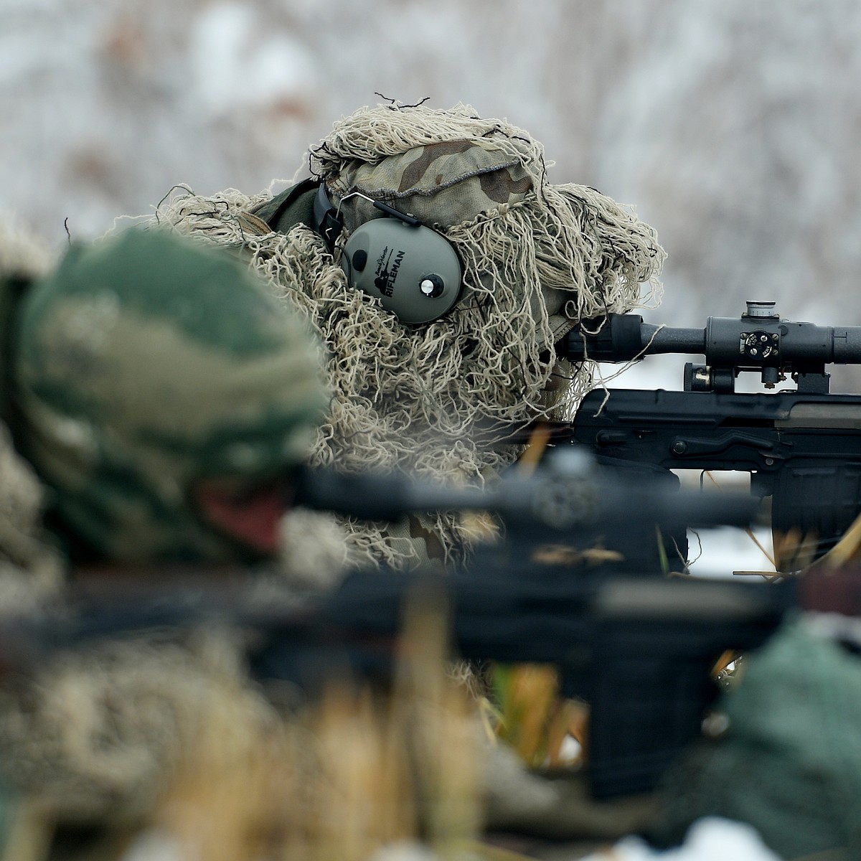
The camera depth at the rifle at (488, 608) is 4ft.
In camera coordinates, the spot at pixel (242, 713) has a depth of 4ft.
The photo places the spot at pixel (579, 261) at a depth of 6ft.
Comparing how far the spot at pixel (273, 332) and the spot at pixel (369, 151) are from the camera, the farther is the spot at pixel (369, 151).
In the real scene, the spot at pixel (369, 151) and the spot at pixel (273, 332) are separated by 2ft, point to point.
